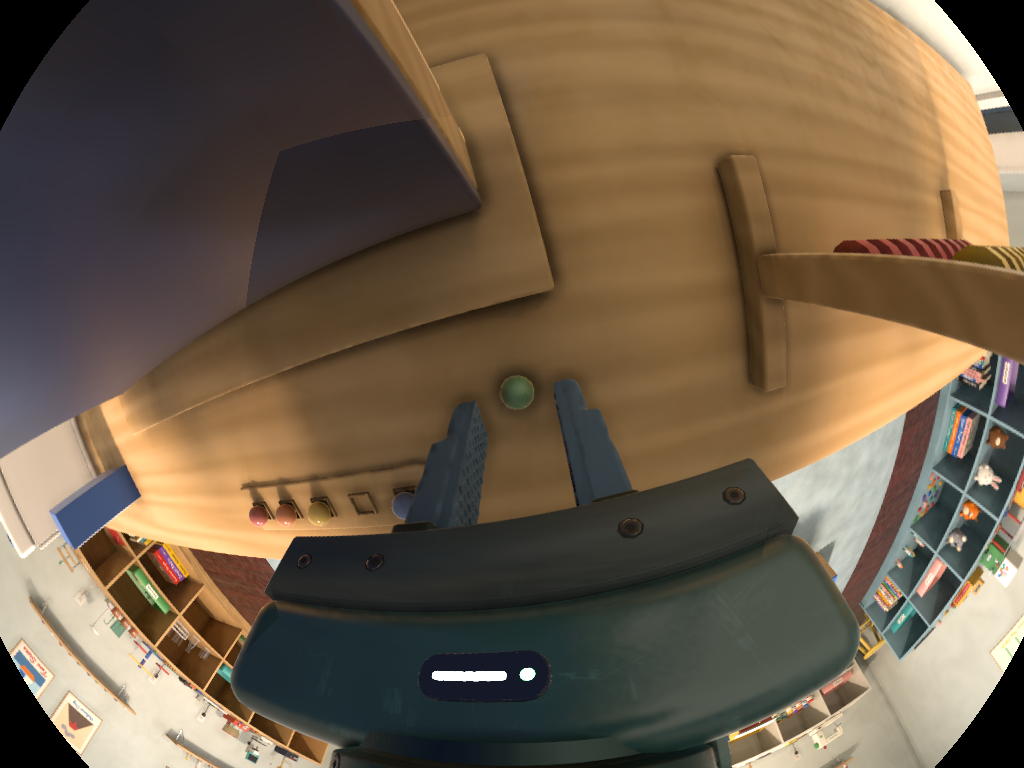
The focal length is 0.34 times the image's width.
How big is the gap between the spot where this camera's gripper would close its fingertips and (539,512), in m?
0.073

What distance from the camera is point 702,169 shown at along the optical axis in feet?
0.422

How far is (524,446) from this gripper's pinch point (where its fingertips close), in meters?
0.031

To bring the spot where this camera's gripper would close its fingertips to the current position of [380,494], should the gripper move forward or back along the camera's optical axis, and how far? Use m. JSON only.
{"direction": "forward", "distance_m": 0.034}

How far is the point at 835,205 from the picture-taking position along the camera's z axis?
0.122 metres

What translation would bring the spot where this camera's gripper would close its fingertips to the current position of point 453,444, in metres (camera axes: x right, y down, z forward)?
(-0.024, 0.010, -0.033)

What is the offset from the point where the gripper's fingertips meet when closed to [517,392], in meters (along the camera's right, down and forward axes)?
(-0.001, -0.008, -0.001)

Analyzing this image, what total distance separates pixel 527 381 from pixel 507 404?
1.4cm

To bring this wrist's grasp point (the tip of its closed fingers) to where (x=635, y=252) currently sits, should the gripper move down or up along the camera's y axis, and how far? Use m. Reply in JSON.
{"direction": "up", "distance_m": 0.073}

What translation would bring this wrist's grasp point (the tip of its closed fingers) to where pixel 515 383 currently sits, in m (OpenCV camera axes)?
(-0.002, -0.012, 0.000)

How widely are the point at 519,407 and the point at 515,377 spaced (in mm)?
14

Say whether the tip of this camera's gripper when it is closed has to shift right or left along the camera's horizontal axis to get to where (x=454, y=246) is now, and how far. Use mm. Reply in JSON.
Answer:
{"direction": "left", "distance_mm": 27}

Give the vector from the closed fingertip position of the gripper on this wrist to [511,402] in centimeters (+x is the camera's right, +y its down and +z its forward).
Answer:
(-0.3, -0.4, 0.0)

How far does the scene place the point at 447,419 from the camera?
0.173m

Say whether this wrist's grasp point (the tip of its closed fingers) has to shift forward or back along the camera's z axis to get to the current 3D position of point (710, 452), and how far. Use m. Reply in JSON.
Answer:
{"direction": "forward", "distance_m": 0.020}

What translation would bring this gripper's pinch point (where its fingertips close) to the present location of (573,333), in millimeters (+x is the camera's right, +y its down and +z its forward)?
(25, -35, 5)

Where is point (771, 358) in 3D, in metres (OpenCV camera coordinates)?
(0.131, -0.013, 0.139)

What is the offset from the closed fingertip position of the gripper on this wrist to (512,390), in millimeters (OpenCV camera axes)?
(-3, -9, -1)

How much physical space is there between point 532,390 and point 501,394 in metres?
0.014

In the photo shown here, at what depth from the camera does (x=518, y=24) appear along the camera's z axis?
108 millimetres
